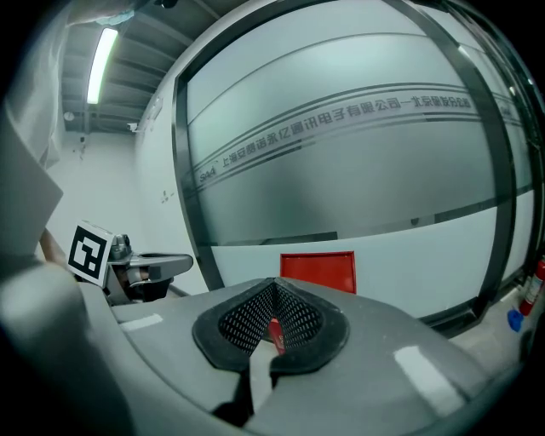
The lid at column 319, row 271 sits 580 millimetres from the camera.
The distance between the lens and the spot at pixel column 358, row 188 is 464 millimetres.
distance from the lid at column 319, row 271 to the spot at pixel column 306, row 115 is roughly 736 millimetres
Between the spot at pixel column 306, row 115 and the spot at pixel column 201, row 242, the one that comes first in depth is the spot at pixel column 306, row 115.
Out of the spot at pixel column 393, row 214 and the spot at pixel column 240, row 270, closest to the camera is the spot at pixel column 393, row 214.
